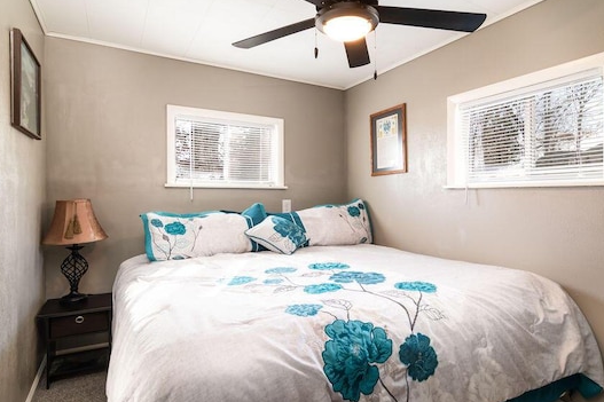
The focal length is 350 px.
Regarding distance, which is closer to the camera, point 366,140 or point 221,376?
point 221,376

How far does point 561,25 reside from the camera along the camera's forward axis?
6.44 feet

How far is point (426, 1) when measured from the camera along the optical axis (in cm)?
214

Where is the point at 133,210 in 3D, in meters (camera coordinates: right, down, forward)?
(-1.37, 0.07, 2.98)

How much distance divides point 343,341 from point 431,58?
2.46 m

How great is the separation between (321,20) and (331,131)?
7.21 ft

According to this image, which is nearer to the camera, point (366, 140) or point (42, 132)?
point (42, 132)

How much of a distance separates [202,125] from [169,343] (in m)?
2.46

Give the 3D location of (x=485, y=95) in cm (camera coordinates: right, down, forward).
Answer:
(128, -73, 239)

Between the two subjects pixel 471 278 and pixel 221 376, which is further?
pixel 471 278

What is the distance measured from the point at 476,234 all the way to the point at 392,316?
4.73 feet

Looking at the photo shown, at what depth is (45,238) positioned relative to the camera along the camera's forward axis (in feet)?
8.08

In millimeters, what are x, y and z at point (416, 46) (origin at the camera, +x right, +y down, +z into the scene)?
(919, -1234, 2781)

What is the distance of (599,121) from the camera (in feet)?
6.02

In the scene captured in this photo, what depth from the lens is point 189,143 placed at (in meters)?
3.21

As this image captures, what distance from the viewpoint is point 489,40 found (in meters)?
2.36

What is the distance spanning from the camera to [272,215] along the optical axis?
3041 mm

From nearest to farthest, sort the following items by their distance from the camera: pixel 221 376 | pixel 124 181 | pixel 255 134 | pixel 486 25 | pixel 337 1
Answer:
pixel 221 376 < pixel 337 1 < pixel 486 25 < pixel 124 181 < pixel 255 134

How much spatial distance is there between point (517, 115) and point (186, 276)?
2301 mm

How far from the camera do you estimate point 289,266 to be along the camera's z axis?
7.42ft

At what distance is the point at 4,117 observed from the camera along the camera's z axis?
1.74 m

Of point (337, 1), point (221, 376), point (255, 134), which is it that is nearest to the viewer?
point (221, 376)

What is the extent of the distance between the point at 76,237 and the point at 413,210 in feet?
8.28
